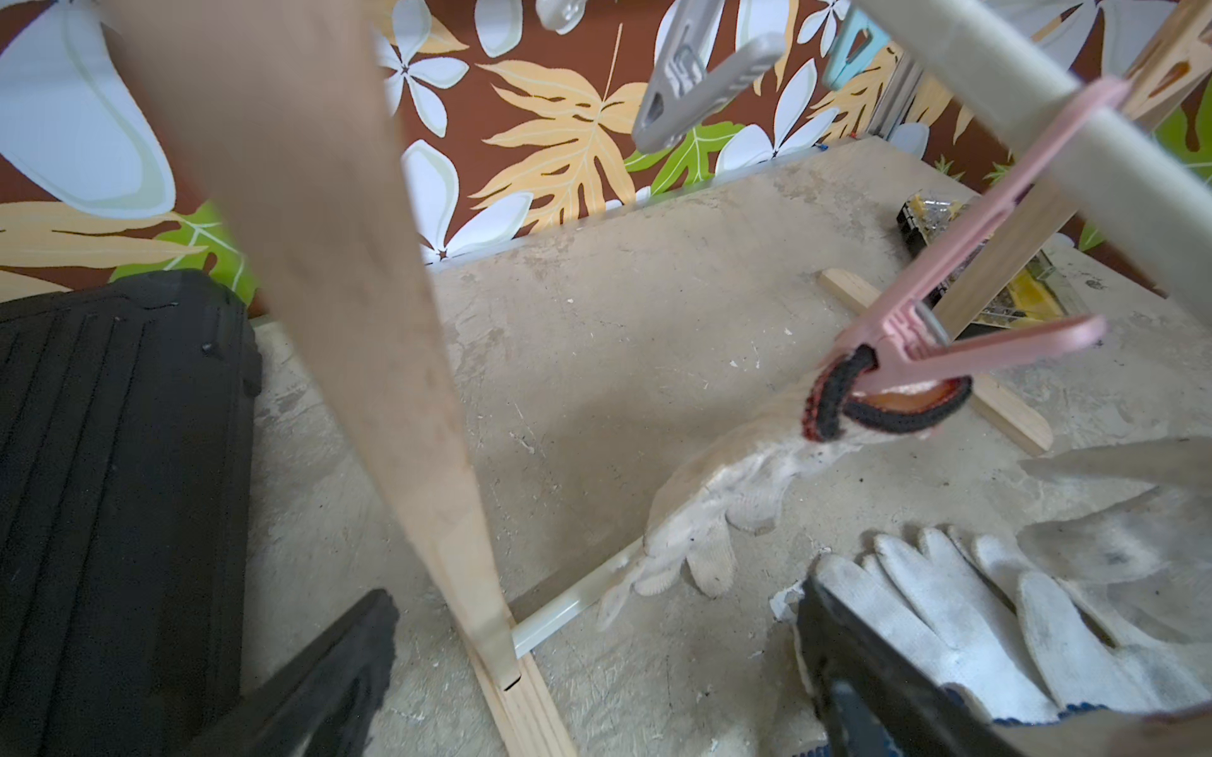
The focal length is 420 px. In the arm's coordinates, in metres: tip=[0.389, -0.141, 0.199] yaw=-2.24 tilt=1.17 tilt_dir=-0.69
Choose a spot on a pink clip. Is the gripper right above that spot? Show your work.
Pink clip: pixel (911, 356)
Spot straight below the gripper: (589, 695)
Error right in the picture ≈ 0.078 m
Error up in the picture ≈ 0.049 m
Picture right, in the arm's axes = (cos(yaw), sin(yaw)) = (cos(-2.24), sin(-2.24)) = (-0.620, -0.784)
Picture up, in the arm's axes = (-sin(yaw), cos(yaw)) = (0.784, -0.620)
Move = error right · picture right + error up · picture up = 0.078 · (-0.620, -0.784) + 0.049 · (0.784, -0.620) = (-0.010, -0.092) m
Target = tip + move = (0.389, -0.141) + (-0.010, -0.092) = (0.379, -0.233) m
Distance to move = √((-0.010)² + (-0.092)²) = 0.093 m
Lined up (within 0.02 m)? 0.093 ≥ 0.02, so no
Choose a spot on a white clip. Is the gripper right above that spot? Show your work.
White clip: pixel (688, 93)
Spot straight below the gripper: (589, 695)
Error right in the picture ≈ 0.026 m
Error up in the picture ≈ 0.125 m
Picture right, in the arm's axes = (cos(yaw), sin(yaw)) = (cos(-2.24), sin(-2.24)) = (-0.620, -0.784)
Picture up, in the arm's axes = (-sin(yaw), cos(yaw)) = (0.784, -0.620)
Move = error right · picture right + error up · picture up = 0.026 · (-0.620, -0.784) + 0.125 · (0.784, -0.620) = (0.082, -0.098) m
Target = tip + move = (0.389, -0.141) + (0.082, -0.098) = (0.471, -0.239) m
Distance to move = √(0.082² + (-0.098)²) = 0.128 m
Lined up (within 0.02 m)? 0.128 ≥ 0.02, so no
